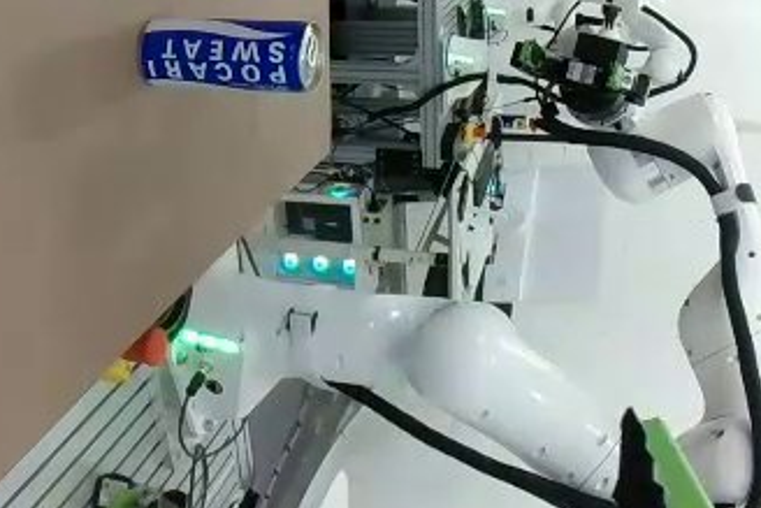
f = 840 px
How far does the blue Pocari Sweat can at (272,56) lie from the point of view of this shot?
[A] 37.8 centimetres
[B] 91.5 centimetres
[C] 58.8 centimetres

[C] 58.8 centimetres

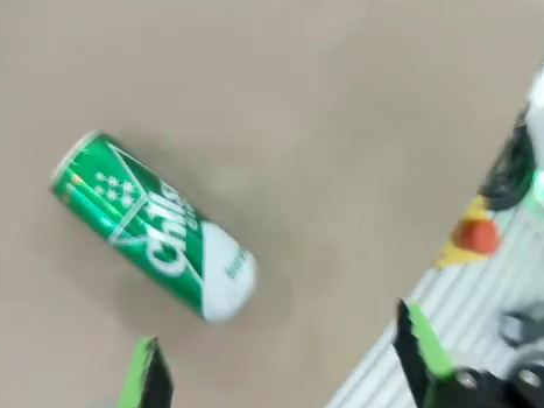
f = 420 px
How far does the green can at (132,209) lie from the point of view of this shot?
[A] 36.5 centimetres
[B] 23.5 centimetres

[B] 23.5 centimetres

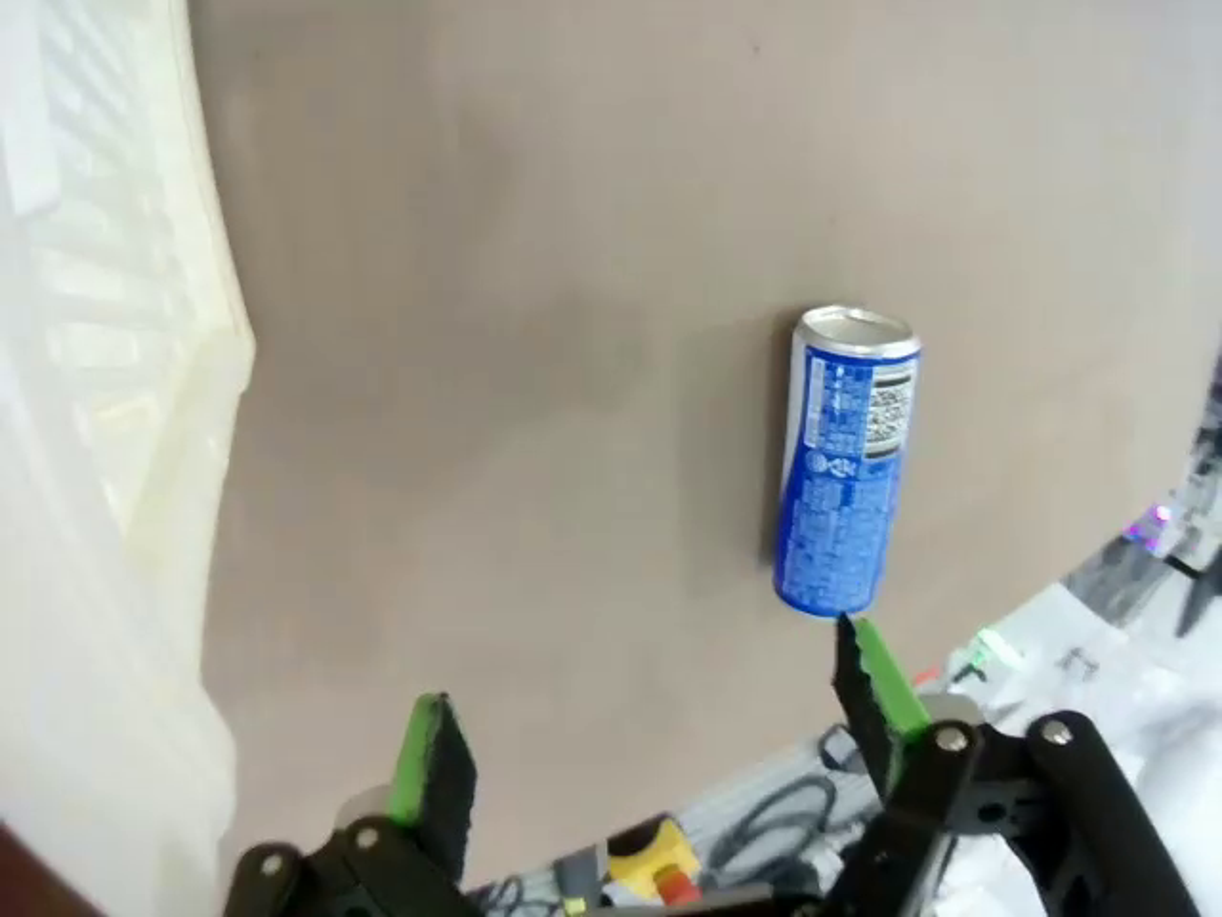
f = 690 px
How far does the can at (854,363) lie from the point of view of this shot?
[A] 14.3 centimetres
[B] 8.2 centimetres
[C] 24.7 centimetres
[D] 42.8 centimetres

[C] 24.7 centimetres

